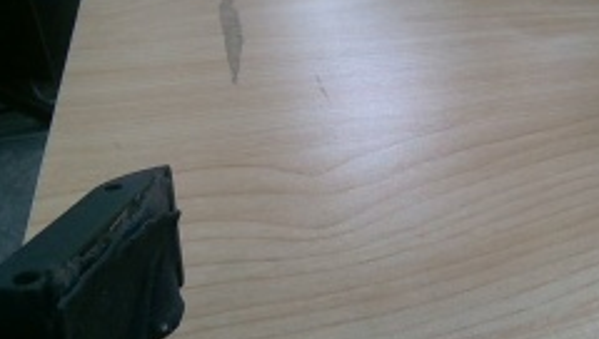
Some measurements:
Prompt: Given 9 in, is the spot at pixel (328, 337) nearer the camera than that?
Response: Yep

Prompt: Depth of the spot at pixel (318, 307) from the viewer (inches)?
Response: 6.2 in.

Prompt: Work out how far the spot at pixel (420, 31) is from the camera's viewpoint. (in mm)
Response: Around 292 mm.

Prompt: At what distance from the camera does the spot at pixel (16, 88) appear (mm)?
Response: 1125 mm.

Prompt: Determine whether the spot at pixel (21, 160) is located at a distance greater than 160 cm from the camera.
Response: Nope

